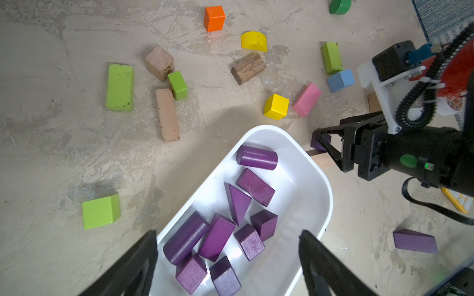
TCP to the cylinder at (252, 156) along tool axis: 5.9 in
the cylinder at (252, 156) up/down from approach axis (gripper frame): 1.6 in down
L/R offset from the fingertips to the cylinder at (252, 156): 1.4 in to the right
